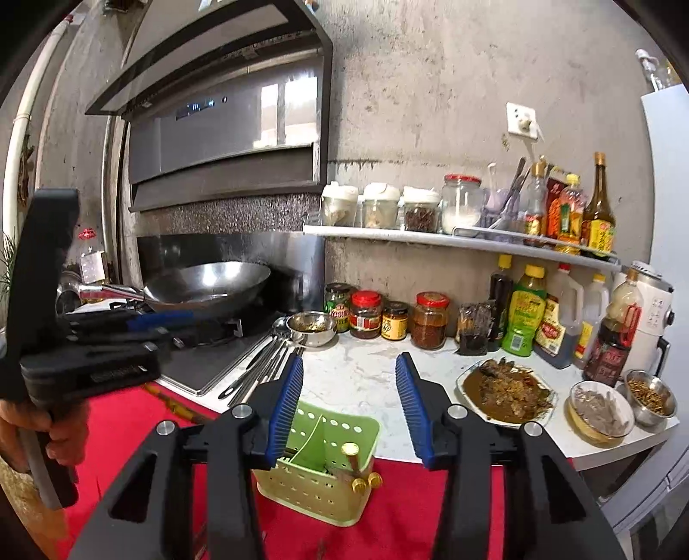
breadth of the steel bowl located at [312, 329] (millimetres): 116
the perforated green plastic utensil holder observed depth (millimetres): 213
which farther the red cloth located at [408, 496] vs the steel bowl located at [312, 329]: steel bowl
the perforated green plastic utensil holder located at [300, 483] to the red cloth located at [408, 496] dist (millimetres): 158
